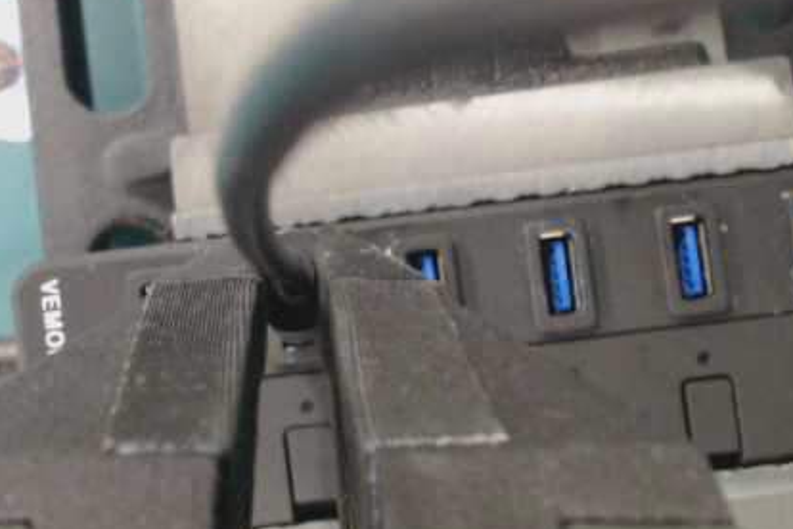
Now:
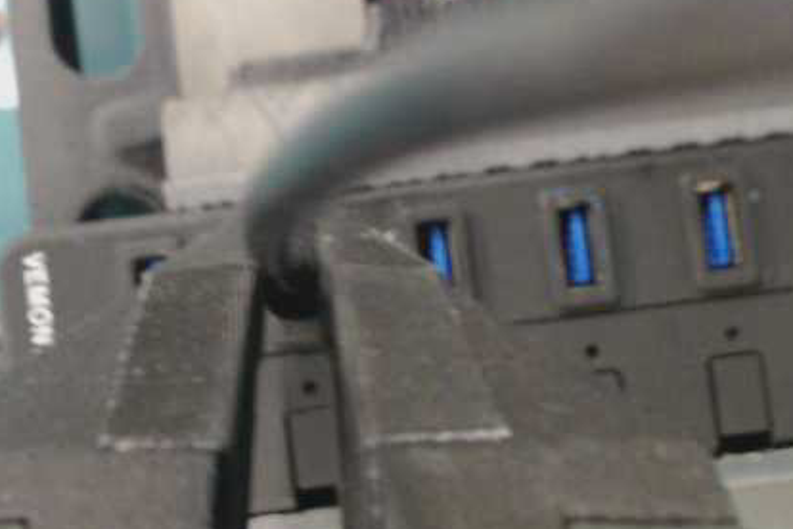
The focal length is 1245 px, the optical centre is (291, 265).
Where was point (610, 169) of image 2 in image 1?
[588, 202]
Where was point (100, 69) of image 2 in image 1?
[111, 105]
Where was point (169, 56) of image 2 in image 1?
[176, 93]
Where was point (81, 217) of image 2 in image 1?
[92, 247]
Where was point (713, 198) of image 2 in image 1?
[687, 229]
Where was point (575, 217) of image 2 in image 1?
[557, 247]
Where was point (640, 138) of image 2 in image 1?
[617, 172]
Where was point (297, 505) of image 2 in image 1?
[296, 518]
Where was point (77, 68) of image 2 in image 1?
[89, 103]
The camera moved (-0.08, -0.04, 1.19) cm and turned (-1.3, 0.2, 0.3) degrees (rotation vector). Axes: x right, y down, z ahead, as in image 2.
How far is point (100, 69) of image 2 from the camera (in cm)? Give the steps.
Match in image 1: (111, 105)
Lens distortion: small
With the camera's turn undone = (111, 105) rotated by (1.3, -0.2, -0.3) degrees = (105, 77)
Shift in y = 77 - 69 = 8 px, too small to triangulate
Estimated depth ~ 24.1 cm
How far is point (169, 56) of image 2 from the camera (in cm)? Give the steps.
Match in image 1: (176, 93)
Lens distortion: small
With the camera's turn undone = (176, 93) rotated by (1.3, -0.2, -0.3) degrees = (170, 65)
Shift in y = 65 - 56 = 9 px, too small to triangulate
Estimated depth ~ 22.8 cm
